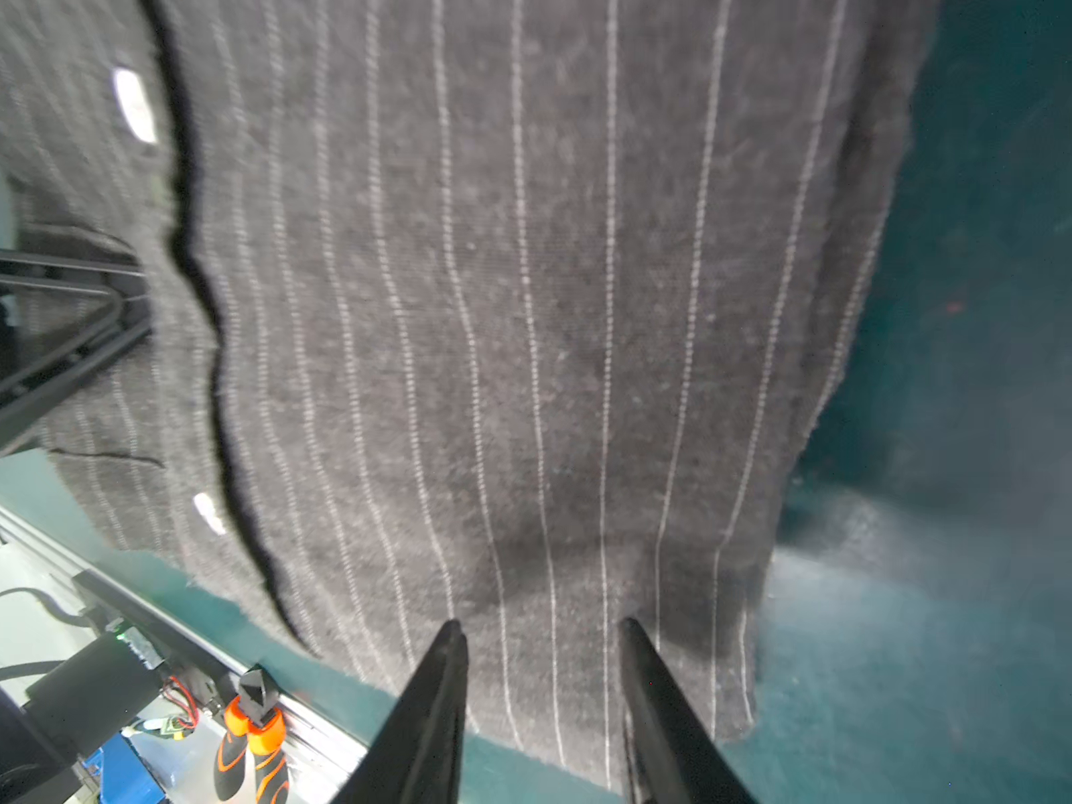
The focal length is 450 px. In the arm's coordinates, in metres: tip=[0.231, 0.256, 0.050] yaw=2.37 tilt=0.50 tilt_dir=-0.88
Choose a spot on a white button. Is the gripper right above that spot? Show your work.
White button: pixel (131, 96)
Going straight down, the gripper lands at: (554, 587)
Error right in the picture ≈ -0.086 m
Error up in the picture ≈ 0.098 m
Picture right, in the arm's axes = (cos(yaw), sin(yaw)) = (cos(2.37), sin(2.37)) = (-0.717, 0.697)
Picture up, in the arm's axes = (-sin(yaw), cos(yaw)) = (-0.697, -0.717)
Move = error right × picture right + error up × picture up = -0.086 × (-0.717, 0.697) + 0.098 × (-0.697, -0.717) = (-0.007, -0.130) m
Target = tip + move = (0.231, 0.256) + (-0.007, -0.130) = (0.224, 0.126) m
Distance to move = √((-0.007)² + (-0.130)²) = 0.130 m
Lined up (within 0.02 m)? 0.130 ≥ 0.02, so no
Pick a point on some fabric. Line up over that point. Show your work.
Fabric: pixel (511, 272)
Going straight down, the gripper lands at: (554, 587)
Error right in the picture ≈ -0.008 m
Error up in the picture ≈ 0.070 m
Picture right, in the arm's axes = (cos(yaw), sin(yaw)) = (cos(2.37), sin(2.37)) = (-0.717, 0.697)
Picture up, in the arm's axes = (-sin(yaw), cos(yaw)) = (-0.697, -0.717)
Move = error right × picture right + error up × picture up = -0.008 × (-0.717, 0.697) + 0.070 × (-0.697, -0.717) = (-0.043, -0.056) m
Target = tip + move = (0.231, 0.256) + (-0.043, -0.056) = (0.188, 0.200) m
Distance to move = √((-0.043)² + (-0.056)²) = 0.071 m
Lined up to begin with (within 0.02 m)? 0.071 ≥ 0.02, so no
